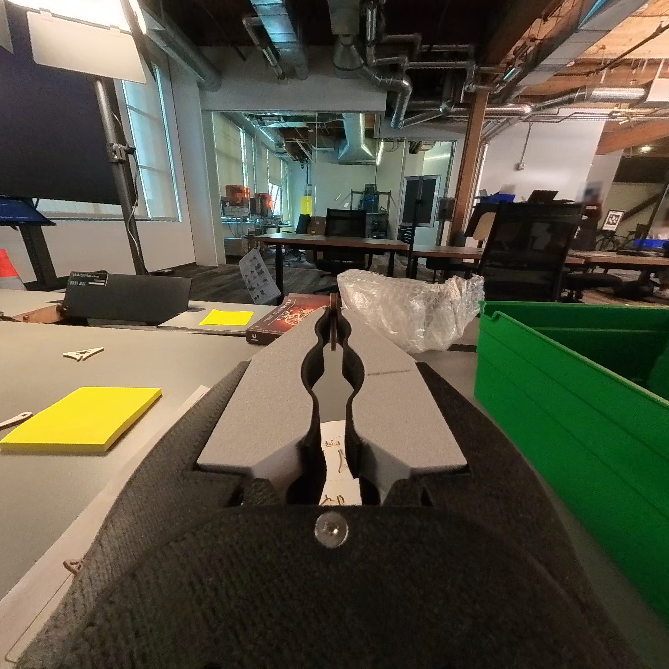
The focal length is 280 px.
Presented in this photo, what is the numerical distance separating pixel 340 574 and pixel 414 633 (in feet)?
0.040

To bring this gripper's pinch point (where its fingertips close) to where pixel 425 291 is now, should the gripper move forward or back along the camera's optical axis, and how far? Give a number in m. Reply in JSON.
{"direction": "forward", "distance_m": 0.210}

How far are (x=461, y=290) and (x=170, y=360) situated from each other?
401 mm

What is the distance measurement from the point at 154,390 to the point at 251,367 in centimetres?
24.4

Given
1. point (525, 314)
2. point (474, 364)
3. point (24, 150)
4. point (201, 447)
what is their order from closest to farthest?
1. point (201, 447)
2. point (525, 314)
3. point (474, 364)
4. point (24, 150)

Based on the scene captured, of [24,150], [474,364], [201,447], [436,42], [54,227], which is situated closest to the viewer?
[201,447]

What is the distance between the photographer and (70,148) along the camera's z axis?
1520 millimetres

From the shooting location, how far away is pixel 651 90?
13.112 ft

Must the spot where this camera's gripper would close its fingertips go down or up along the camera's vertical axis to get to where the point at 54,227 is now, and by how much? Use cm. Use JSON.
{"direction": "up", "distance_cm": 102.3}

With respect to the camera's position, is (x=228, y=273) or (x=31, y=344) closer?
(x=31, y=344)

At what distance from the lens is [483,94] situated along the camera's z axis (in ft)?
12.978

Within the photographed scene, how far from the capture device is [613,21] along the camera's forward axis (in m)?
2.503

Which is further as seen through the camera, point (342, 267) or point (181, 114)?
point (181, 114)

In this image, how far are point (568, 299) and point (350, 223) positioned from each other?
2.341 meters

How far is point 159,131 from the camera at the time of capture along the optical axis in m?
4.194

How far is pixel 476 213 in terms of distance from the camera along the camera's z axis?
87.70 inches

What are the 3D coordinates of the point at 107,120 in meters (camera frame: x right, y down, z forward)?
(-0.477, -0.450, 0.589)

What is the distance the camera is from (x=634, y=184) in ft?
16.377

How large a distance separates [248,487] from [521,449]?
25.0 cm

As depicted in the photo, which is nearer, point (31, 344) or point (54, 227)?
point (31, 344)

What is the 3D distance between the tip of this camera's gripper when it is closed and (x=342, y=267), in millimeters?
2791

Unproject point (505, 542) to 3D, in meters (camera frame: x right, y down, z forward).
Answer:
(0.030, 0.036, 0.049)

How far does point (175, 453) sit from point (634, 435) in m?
0.200

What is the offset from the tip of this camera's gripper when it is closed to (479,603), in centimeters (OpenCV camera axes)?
(2.2, 5.4, -11.1)

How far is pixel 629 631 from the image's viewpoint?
12.9cm

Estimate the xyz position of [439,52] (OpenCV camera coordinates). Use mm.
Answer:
(1452, -3886, 3867)

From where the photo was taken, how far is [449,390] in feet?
0.278
